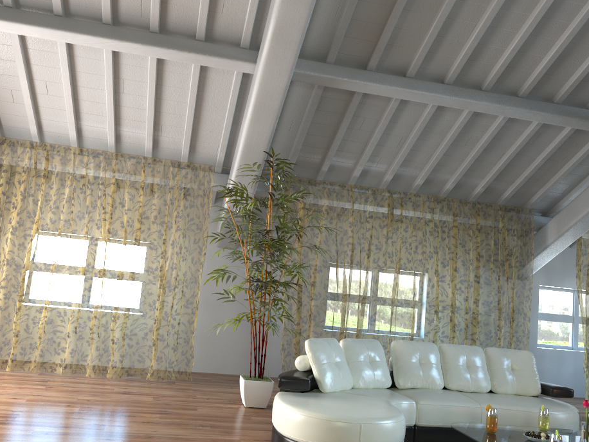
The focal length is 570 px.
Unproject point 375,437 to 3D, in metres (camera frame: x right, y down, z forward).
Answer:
(0.53, 1.40, 3.71)

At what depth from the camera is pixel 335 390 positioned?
14.9 feet

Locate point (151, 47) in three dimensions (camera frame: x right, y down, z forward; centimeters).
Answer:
(-132, -159, 522)

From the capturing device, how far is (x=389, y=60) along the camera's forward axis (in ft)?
18.8

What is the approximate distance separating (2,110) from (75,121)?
791 millimetres

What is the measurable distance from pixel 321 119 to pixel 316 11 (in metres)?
1.45

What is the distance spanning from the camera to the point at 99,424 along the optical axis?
433 centimetres

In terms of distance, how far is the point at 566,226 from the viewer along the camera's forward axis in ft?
24.4

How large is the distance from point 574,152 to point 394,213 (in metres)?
5.79

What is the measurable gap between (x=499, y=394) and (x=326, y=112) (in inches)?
132

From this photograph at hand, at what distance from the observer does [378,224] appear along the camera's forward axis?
507 inches

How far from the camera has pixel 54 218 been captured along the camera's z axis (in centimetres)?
1414

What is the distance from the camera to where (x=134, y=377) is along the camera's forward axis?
6.53 metres

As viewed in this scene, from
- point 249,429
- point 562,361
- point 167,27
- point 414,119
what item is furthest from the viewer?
point 562,361

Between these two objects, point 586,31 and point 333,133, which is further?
point 333,133

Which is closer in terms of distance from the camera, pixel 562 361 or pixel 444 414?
pixel 444 414

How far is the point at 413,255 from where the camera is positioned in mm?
12654

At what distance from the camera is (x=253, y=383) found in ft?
18.0

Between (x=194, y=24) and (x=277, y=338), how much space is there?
4.24m

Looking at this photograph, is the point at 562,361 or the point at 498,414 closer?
the point at 498,414

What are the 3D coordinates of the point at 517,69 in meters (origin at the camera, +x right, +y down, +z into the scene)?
(2.28, -1.55, 5.87)

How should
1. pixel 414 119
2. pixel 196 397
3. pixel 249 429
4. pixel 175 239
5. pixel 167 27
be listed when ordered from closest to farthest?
pixel 249 429 → pixel 167 27 → pixel 196 397 → pixel 414 119 → pixel 175 239

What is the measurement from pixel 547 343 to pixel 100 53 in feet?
24.5
